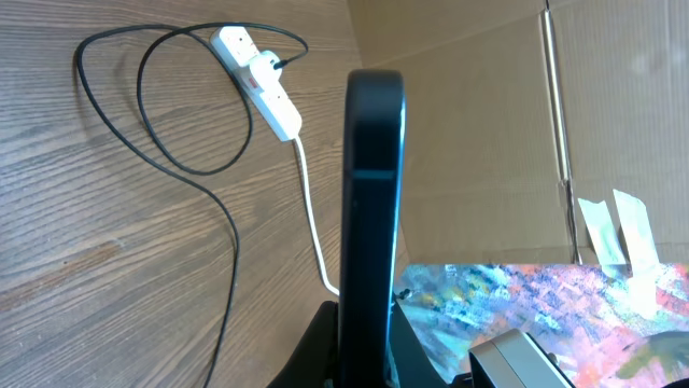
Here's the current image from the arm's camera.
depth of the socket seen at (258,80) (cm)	53.2
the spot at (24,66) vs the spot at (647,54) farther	spot at (647,54)
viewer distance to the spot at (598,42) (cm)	73.0
